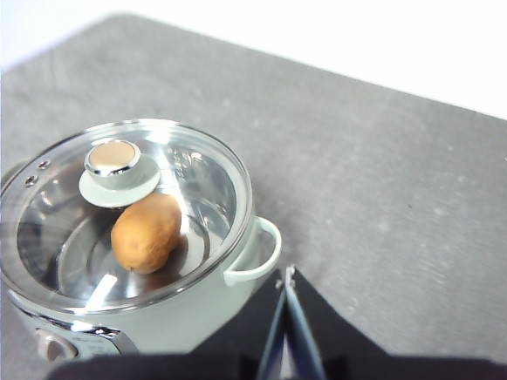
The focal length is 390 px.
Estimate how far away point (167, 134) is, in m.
0.445
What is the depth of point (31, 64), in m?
0.787
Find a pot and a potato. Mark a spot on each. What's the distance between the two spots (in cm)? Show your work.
Pot: at (85, 308), depth ~ 30.7 cm
Potato: at (146, 230), depth ~ 39.8 cm
Gap across the image ~ 5.5 cm
Depth gap = 39.8 - 30.7 = 9.1 cm
Total distance = sqrt(gap across the image**2 + depth gap**2) = sqrt(5.5**2 + 9.1**2) = 10.6 cm
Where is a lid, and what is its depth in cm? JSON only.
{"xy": [57, 261], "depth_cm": 40.3}
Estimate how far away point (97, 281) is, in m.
0.419
